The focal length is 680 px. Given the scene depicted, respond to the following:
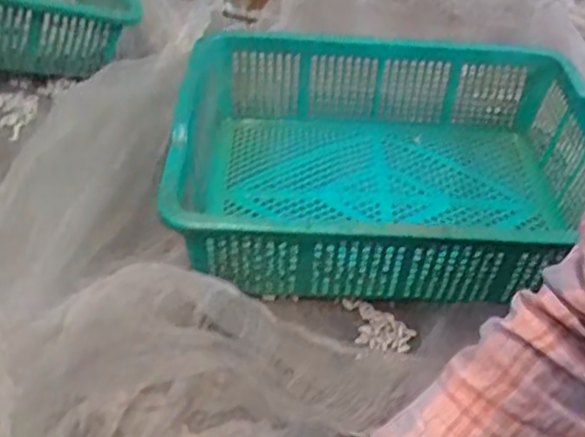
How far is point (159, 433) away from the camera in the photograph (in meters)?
0.553

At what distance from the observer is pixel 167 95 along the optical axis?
35.29 inches

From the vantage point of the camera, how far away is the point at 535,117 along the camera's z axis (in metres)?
0.917

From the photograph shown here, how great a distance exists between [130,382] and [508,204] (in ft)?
1.677

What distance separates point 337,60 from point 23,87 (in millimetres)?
447

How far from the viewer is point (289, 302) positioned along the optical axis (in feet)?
2.313

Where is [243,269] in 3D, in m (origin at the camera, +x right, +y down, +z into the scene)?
(-0.048, 0.050, 0.667)

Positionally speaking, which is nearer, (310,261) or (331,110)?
(310,261)

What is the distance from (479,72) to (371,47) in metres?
0.151

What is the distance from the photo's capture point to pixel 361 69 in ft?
2.979

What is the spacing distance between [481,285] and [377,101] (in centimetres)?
33.7

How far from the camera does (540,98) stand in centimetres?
91.2

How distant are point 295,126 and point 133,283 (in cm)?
42.8

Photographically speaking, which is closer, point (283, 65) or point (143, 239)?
point (143, 239)

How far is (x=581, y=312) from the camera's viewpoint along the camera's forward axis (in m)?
0.334

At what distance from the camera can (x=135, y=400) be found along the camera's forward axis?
55.4cm

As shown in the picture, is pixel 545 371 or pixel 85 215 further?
pixel 85 215

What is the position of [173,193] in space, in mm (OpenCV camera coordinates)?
(-115, -24, 655)

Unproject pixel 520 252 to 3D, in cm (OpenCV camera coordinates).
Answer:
(22.2, 3.3, 65.1)

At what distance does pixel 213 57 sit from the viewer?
833mm

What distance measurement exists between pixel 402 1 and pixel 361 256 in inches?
28.21

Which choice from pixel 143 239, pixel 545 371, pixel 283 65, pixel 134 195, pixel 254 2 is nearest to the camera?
pixel 545 371

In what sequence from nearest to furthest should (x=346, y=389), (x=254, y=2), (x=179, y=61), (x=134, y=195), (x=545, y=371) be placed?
1. (x=545, y=371)
2. (x=346, y=389)
3. (x=134, y=195)
4. (x=179, y=61)
5. (x=254, y=2)
